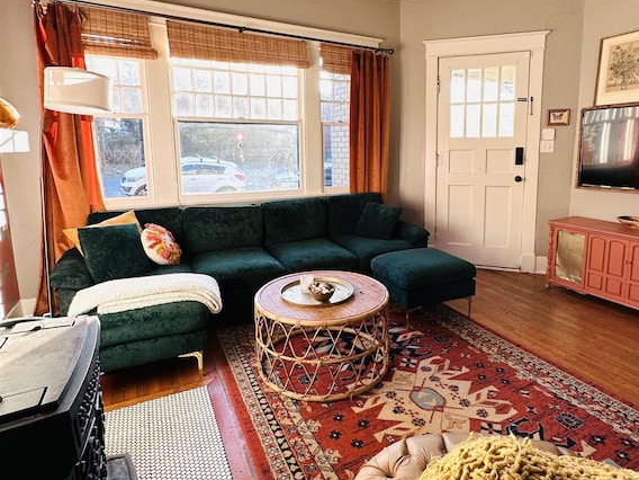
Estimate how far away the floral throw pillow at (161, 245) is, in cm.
276.0
